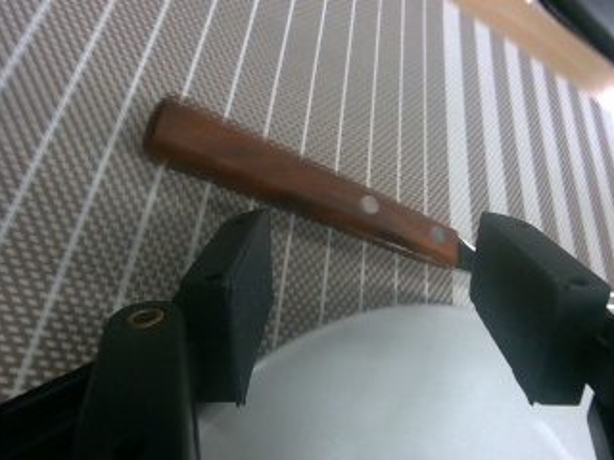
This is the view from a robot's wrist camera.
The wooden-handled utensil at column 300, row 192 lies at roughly 123 millimeters from the camera.
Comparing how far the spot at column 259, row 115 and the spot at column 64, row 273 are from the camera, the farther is the spot at column 259, row 115.
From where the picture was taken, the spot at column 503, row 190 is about 178 millimeters away.
